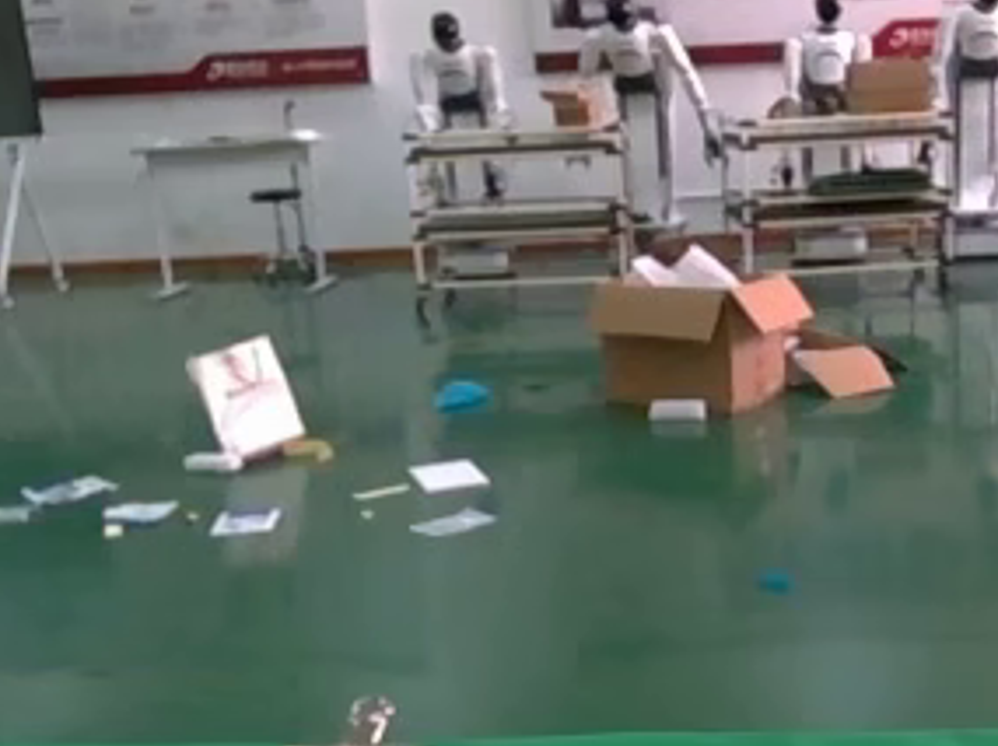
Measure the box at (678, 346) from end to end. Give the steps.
Real size ≈ 58.7 cm
Edges: (601, 348), (783, 344)
Size in the image = √((783 - 601)² + (348 - 344)²) = 182 px
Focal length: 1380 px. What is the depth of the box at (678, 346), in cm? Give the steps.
Depth = focal length · real size / size in the image = 1380 · 58.7 / 182 = 445.1 cm
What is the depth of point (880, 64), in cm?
661.1
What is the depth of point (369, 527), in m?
3.635
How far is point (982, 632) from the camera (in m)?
3.008
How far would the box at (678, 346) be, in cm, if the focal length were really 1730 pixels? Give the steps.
Depth = focal length · real size / size in the image = 1730 · 58.7 / 182 = 558.0 cm
